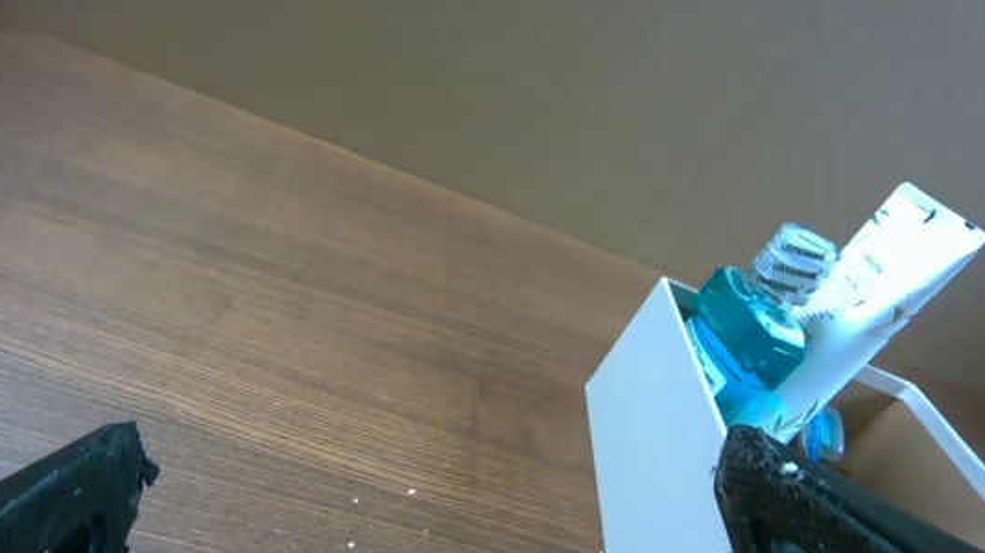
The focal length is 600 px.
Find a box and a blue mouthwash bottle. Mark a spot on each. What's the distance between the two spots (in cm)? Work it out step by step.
Box: pixel (659, 432), depth ~ 31.0 cm
Blue mouthwash bottle: pixel (746, 330), depth ~ 31.0 cm
Difference in the image plane ~ 6.9 cm
Depth difference = 31.0 - 31.0 = 0.0 cm
Total distance = sqrt(difference in the image plane**2 + depth difference**2) = sqrt(6.9**2 + 0.0**2) = 6.9 cm
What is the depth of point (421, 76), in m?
0.574
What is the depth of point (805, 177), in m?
0.596
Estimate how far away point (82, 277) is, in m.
0.334
